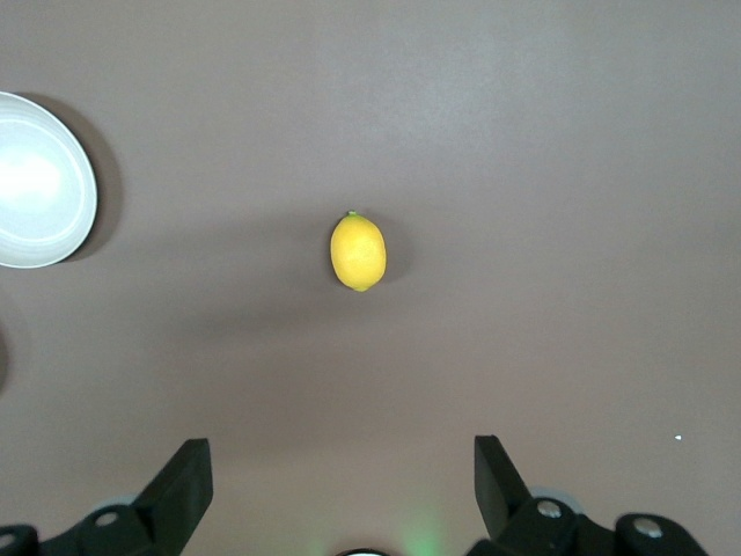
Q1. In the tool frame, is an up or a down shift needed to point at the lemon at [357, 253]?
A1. up

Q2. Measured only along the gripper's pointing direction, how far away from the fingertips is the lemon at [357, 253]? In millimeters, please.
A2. 340 millimeters

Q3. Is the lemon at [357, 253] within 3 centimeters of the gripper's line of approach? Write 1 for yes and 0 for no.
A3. 0

